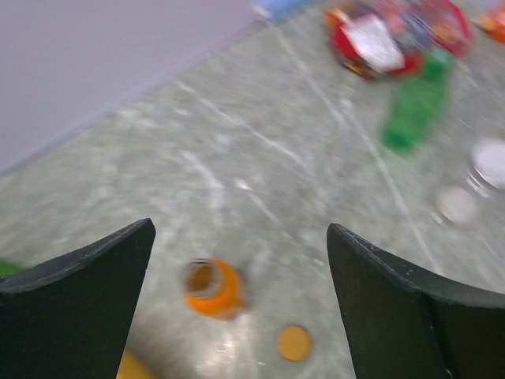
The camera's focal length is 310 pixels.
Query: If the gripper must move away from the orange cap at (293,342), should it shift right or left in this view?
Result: left
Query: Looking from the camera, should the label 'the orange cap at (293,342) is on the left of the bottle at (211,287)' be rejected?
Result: yes
